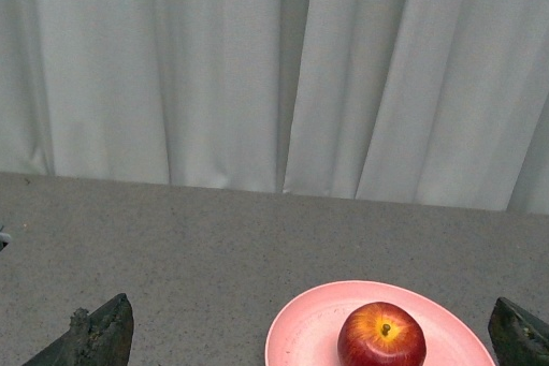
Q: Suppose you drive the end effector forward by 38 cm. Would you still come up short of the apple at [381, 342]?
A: No.
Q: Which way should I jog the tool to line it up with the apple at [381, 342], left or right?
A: Pretty sure it's right.
